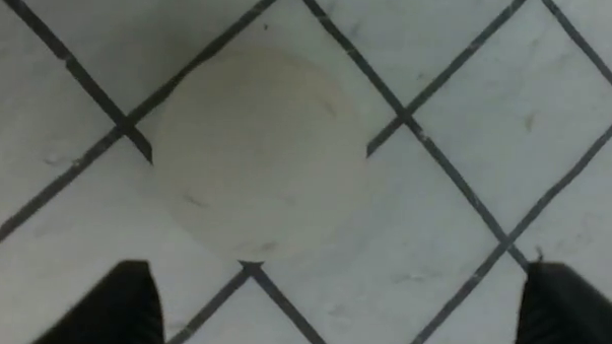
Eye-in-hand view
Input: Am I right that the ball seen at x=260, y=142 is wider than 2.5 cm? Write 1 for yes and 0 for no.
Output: 1
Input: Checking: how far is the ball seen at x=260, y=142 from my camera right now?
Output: 15.5 cm
